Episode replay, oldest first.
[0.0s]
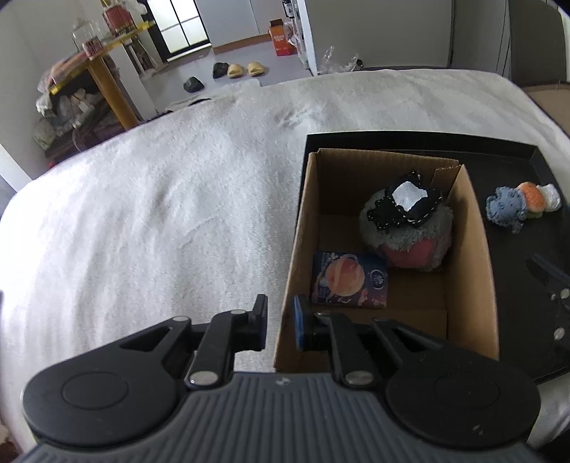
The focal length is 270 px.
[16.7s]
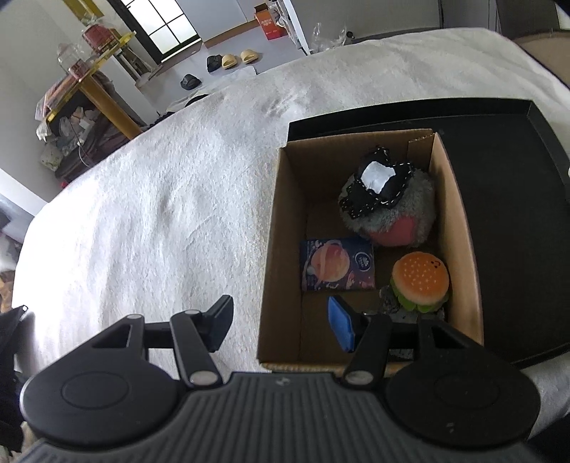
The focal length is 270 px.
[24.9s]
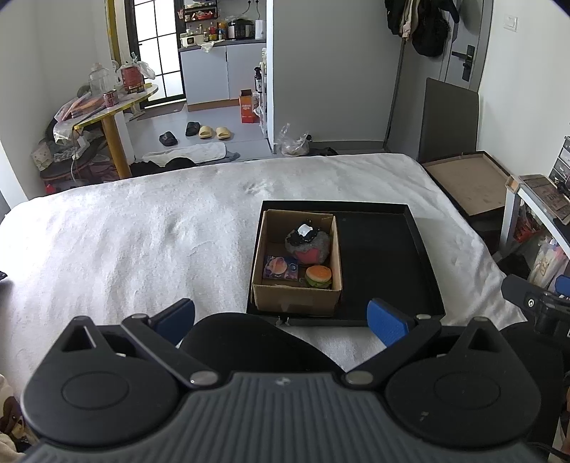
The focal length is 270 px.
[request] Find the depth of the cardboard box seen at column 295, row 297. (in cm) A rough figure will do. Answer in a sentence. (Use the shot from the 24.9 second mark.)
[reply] Seen from the camera, the cardboard box seen at column 295, row 297 lies at a depth of 43 cm.
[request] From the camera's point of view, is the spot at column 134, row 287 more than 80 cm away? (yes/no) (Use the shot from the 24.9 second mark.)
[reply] No.
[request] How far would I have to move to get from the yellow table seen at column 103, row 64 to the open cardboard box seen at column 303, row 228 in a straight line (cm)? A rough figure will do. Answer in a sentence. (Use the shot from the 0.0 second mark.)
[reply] From the yellow table seen at column 103, row 64 to the open cardboard box seen at column 303, row 228 it is 108 cm.
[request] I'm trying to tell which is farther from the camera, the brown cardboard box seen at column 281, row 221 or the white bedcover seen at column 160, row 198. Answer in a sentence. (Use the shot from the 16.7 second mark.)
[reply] Between the brown cardboard box seen at column 281, row 221 and the white bedcover seen at column 160, row 198, the one lying at greater depth is the white bedcover.
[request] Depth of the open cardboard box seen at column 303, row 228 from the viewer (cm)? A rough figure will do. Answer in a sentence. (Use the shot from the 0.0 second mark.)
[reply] Looking through the camera, the open cardboard box seen at column 303, row 228 is about 20 cm away.
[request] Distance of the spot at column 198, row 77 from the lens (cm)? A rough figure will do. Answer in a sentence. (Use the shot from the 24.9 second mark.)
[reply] The spot at column 198, row 77 appears at a camera distance of 229 cm.
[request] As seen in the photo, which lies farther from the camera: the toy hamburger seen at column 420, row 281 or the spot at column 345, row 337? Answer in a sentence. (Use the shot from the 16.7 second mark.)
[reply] Looking at the toy hamburger seen at column 420, row 281 and the spot at column 345, row 337, the one further back is the toy hamburger seen at column 420, row 281.
